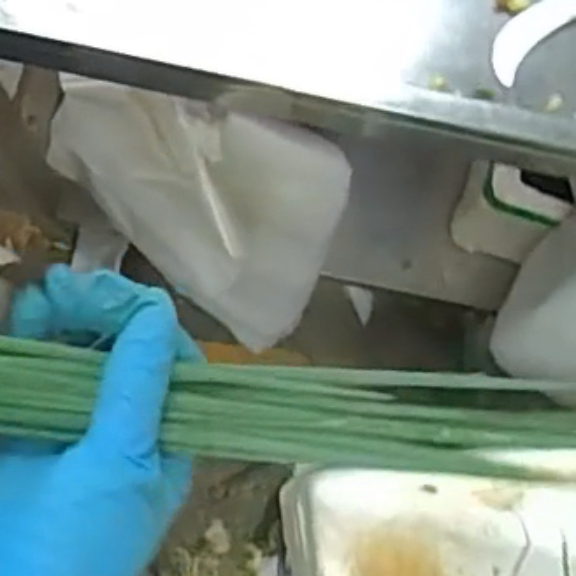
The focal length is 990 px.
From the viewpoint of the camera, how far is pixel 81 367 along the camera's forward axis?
37.9 centimetres

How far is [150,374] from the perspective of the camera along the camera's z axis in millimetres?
356

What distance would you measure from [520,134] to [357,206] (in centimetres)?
59.6

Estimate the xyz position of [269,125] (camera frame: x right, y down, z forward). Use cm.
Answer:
(-1.5, -12.8, 77.4)

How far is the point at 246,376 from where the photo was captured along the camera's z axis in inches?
14.75

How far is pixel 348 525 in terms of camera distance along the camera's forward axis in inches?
27.33

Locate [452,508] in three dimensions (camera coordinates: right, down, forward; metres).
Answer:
(0.113, 0.151, 0.707)

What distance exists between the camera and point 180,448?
37.1 cm

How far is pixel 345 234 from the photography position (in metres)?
1.213

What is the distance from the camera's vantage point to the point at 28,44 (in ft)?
1.970

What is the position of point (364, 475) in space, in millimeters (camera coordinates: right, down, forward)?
(53, 129, 706)

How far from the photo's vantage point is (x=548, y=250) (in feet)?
3.321

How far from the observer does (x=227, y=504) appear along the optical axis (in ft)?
4.346
